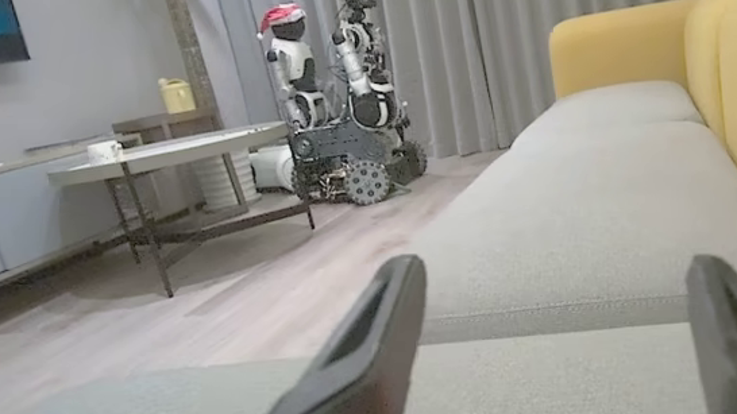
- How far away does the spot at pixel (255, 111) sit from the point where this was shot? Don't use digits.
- Four hundred thirty-four centimetres.
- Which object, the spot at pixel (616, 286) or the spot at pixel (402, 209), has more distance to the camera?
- The spot at pixel (402, 209).
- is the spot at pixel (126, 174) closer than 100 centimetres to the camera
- No.
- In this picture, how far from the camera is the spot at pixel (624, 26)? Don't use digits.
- Two hundred seventy-two centimetres.
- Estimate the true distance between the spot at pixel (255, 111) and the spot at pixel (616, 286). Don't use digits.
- Three hundred eighty-two centimetres.
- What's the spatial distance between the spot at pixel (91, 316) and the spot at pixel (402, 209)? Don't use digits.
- One hundred eighteen centimetres.
